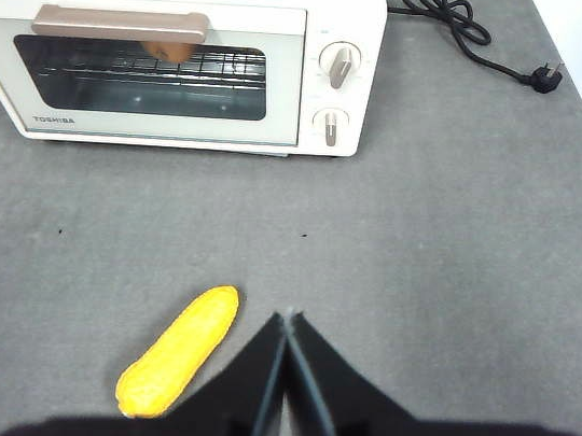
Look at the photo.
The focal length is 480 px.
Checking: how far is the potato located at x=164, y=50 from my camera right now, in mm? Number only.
431

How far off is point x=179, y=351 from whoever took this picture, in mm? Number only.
386

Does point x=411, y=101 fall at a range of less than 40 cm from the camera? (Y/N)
N

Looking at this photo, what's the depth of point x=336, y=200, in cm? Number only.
53.6

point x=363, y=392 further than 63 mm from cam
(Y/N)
Y

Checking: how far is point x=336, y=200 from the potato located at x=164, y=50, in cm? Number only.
23.1

